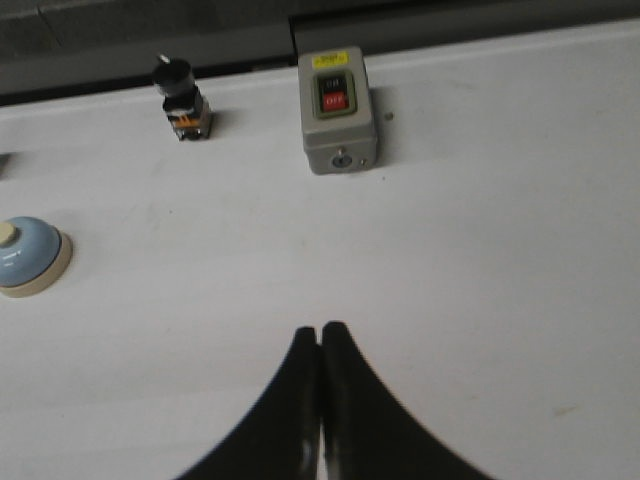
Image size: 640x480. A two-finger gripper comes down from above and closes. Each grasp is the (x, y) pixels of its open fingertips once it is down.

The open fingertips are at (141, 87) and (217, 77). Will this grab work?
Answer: Yes

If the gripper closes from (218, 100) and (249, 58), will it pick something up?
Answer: No

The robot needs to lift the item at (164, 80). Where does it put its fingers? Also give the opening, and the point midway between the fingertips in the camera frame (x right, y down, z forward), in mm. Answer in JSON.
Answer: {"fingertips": [[148, 100], [208, 77]], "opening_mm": 56, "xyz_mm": [-121, -122, 433]}

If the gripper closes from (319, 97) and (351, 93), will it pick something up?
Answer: No

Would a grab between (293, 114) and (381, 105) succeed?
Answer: Yes

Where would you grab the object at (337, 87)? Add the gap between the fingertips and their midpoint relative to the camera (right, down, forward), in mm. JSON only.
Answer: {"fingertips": [[292, 119], [382, 108]], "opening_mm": 79, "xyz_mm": [18, -99, 428]}

